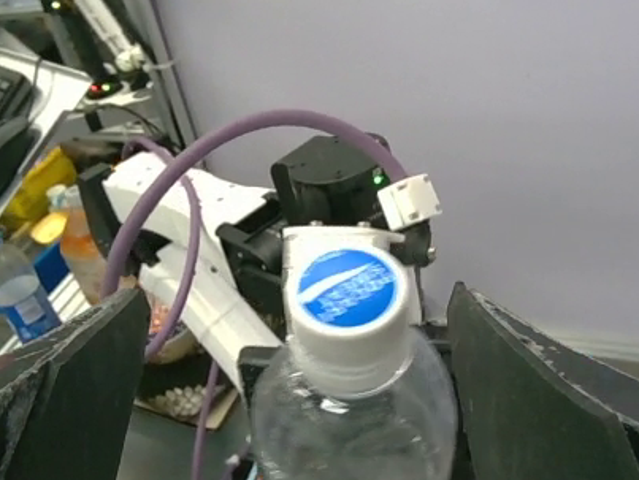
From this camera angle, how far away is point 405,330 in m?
0.160

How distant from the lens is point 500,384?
111mm

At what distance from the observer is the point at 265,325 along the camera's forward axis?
23.27 inches

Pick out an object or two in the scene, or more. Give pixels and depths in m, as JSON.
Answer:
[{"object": "cap", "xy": [346, 292], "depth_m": 0.153}]

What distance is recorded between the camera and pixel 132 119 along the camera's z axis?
2.611ft

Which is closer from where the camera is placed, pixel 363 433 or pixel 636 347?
pixel 363 433

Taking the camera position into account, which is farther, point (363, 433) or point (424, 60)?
point (424, 60)

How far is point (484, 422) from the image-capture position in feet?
0.400

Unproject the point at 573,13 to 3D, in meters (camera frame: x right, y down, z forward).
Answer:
(0.241, -0.215, 0.580)

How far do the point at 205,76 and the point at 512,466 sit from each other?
2.400 feet

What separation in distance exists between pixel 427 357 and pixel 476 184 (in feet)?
1.938

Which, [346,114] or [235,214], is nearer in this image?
[235,214]

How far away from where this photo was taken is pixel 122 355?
0.418 ft

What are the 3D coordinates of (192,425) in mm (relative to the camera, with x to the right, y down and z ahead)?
(-150, 218, 739)

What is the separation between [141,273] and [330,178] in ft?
1.106

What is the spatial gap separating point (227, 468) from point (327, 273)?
615mm

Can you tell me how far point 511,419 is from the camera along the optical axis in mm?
106

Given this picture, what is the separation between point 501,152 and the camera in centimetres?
70.1
